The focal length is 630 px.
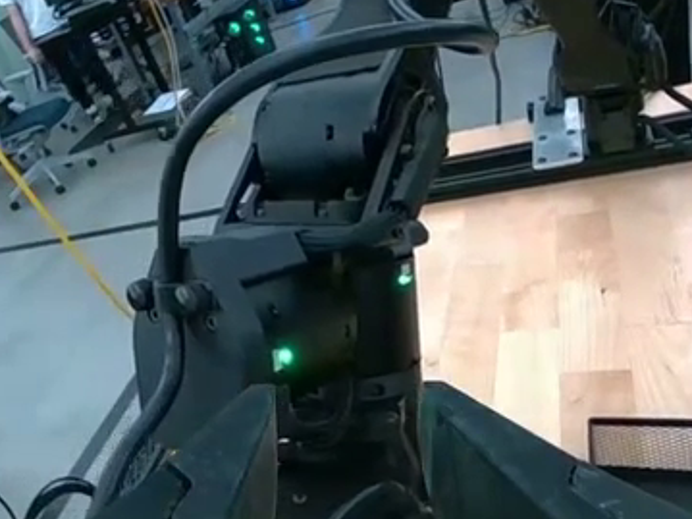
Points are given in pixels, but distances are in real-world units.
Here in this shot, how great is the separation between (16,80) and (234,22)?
66.62 inches

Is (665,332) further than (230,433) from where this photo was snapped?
Yes

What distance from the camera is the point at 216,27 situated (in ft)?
16.121

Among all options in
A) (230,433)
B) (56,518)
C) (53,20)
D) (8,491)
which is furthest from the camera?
(53,20)

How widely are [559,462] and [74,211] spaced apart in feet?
13.414

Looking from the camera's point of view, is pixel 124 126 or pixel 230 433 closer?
pixel 230 433

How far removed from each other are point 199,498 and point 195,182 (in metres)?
3.544

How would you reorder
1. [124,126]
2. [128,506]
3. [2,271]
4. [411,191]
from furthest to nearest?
[124,126] → [2,271] → [411,191] → [128,506]

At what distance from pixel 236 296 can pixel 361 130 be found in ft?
0.270

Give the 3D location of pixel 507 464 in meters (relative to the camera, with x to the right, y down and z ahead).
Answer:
(0.019, 0.024, 0.075)

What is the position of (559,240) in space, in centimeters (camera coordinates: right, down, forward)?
(20.1, -1.7, 61.5)

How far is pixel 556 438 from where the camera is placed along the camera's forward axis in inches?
17.00

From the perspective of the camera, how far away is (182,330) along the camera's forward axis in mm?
190

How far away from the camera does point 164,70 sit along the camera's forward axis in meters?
4.640

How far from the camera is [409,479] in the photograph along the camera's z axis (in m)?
0.247

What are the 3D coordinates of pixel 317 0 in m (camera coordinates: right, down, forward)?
(-0.280, -2.343, 5.794)

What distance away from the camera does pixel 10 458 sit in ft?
6.433

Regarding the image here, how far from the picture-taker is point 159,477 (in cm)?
6.7

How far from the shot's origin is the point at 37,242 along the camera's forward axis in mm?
3531

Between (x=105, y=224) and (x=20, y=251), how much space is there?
582 millimetres

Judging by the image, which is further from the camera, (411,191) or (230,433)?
(411,191)

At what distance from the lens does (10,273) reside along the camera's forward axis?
3.278 meters

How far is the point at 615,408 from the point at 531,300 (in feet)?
0.452
